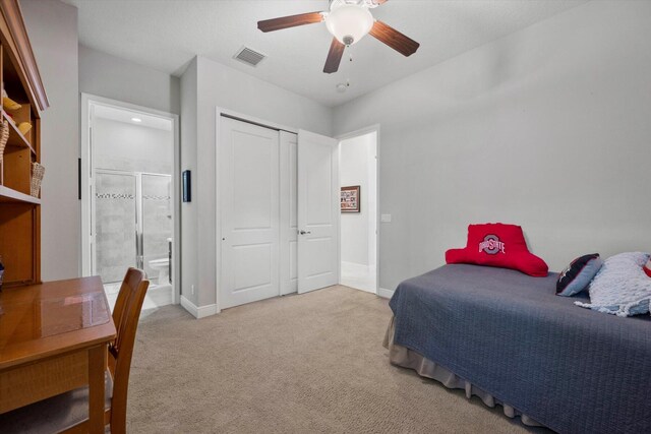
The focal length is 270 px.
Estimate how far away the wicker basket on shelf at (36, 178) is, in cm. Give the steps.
Opposite edges: (38, 162), (35, 197)
Real span: about 21.6 cm
Span in the image = sqrt((38 - 35)^2 + (197 - 162)^2) = 35 px
Depth = focal length * real span / span in the image = 270 * 21.6 / 35 = 166.6 cm
